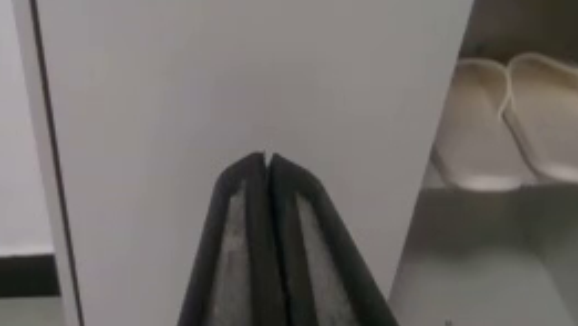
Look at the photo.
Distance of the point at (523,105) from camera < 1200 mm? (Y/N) Y
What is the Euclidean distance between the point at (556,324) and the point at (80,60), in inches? 21.2
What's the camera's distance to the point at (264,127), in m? 0.415
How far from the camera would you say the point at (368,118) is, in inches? 16.8
